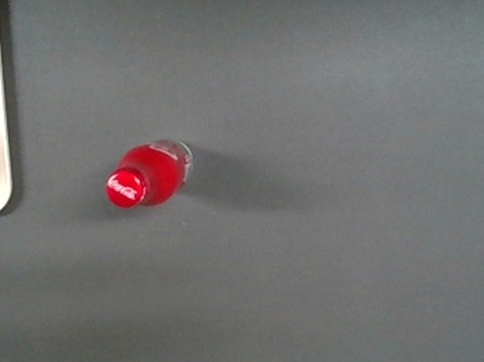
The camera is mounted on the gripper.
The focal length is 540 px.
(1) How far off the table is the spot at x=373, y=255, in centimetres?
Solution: 0.0
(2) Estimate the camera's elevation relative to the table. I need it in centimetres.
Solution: 55.3
